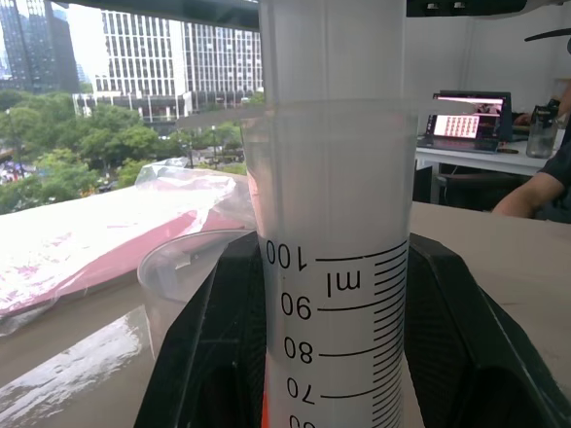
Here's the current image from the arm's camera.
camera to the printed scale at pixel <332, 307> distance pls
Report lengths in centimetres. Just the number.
7.4
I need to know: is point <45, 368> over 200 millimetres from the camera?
yes
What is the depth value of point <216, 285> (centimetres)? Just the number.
7.2
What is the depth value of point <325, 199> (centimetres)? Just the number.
7.1
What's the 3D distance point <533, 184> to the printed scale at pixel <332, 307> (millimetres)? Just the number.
1065
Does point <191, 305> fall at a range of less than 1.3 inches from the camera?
no
